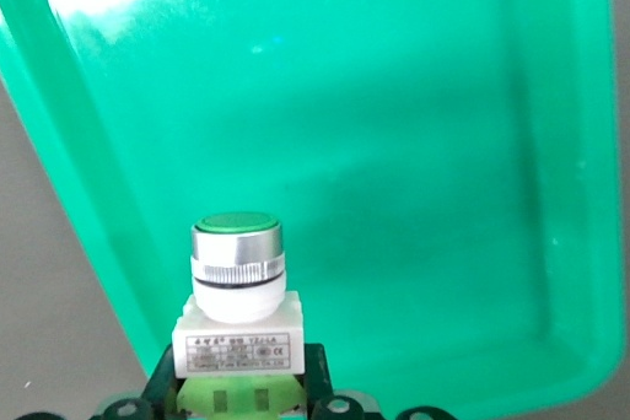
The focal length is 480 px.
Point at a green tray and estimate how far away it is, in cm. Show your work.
Pixel: (432, 157)
Opposite edges: (46, 167), (619, 167)
Span in the image = 619 - 46 = 573 px
Real span ≈ 27.3 cm
Distance from the camera = focal length * real span / span in the image = 480 * 27.3 / 573 = 22.9 cm
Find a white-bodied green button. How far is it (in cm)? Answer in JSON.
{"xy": [236, 286], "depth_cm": 13.5}
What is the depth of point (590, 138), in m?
0.220
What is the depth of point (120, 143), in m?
0.251
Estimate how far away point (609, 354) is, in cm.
26.4
